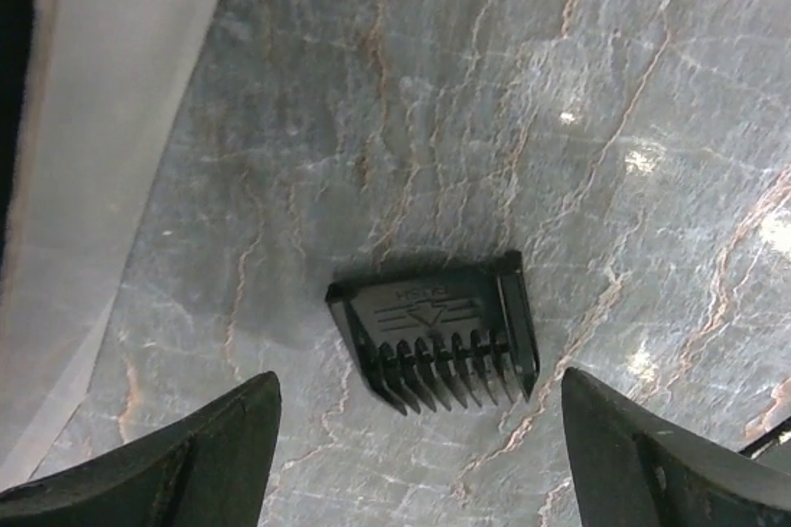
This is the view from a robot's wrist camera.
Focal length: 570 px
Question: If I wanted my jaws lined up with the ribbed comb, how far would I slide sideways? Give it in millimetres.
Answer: 6 millimeters right

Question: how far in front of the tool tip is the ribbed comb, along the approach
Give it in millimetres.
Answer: 7 millimeters

